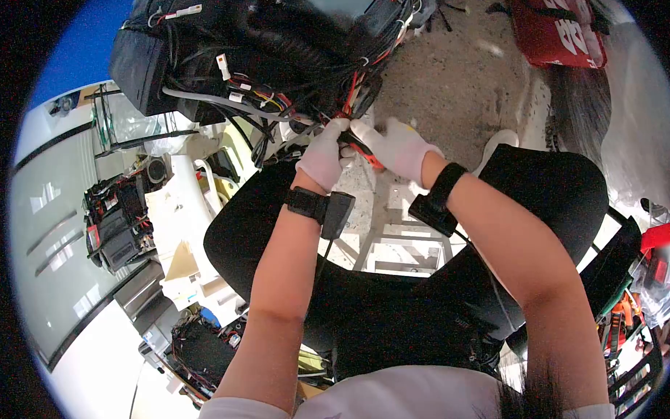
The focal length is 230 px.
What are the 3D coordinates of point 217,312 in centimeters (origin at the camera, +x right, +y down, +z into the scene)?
(-36.2, 30.2, 56.0)

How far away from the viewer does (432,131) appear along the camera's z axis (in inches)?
24.40

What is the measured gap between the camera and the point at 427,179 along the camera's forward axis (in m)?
0.241

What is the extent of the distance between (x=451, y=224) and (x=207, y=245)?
390mm

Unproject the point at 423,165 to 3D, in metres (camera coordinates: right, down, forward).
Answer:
(0.101, -0.052, 0.242)

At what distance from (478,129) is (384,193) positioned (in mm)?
378

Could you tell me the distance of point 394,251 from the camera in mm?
810

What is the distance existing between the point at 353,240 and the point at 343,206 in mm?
542

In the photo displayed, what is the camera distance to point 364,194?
29.86 inches

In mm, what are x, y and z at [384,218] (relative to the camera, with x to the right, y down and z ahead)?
(172, 31, 768)

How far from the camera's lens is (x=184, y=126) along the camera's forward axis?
815 mm

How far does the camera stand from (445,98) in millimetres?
560

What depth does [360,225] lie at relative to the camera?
817 mm

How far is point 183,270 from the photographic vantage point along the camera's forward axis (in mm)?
945

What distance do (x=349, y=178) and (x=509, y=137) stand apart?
1.795 ft

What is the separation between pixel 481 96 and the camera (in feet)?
1.670
